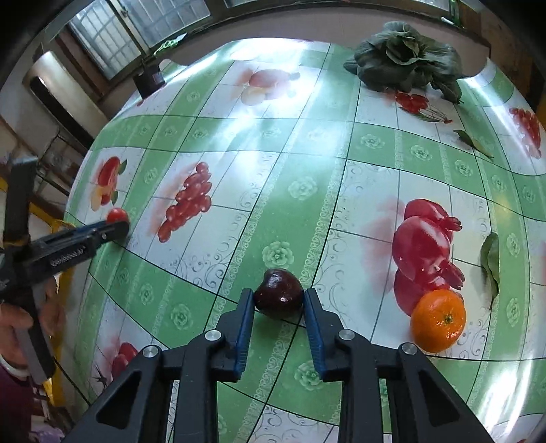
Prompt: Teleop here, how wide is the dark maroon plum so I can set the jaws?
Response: 2.7 centimetres

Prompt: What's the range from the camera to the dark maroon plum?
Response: 11.2 centimetres

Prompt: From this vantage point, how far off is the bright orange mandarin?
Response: 7.8 centimetres

